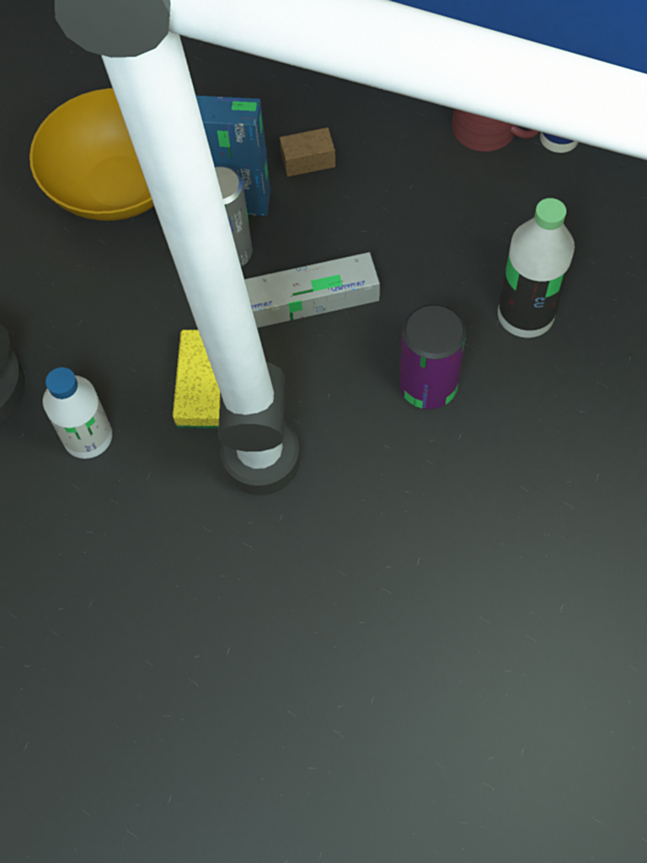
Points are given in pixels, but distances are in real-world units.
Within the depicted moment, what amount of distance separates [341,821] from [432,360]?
464 mm

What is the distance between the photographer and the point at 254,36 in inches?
26.37

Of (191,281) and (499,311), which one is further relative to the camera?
(499,311)

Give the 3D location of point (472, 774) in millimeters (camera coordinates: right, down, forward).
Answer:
(144, 333, 1123)

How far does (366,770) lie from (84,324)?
60.5 centimetres

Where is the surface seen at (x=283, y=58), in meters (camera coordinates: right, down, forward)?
(-0.024, -0.221, 0.685)

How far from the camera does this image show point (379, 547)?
48.33 inches

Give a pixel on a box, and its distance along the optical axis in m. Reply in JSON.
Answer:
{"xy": [312, 289], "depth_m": 1.327}

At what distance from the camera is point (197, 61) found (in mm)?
1533

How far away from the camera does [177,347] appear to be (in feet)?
4.404

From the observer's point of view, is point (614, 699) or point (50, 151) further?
point (50, 151)

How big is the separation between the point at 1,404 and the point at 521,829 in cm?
70.3

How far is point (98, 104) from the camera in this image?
1.444m

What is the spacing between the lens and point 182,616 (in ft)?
3.939

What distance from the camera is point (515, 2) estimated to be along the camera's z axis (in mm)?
1521

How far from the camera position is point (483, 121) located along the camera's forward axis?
1406mm

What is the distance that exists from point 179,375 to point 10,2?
0.660m
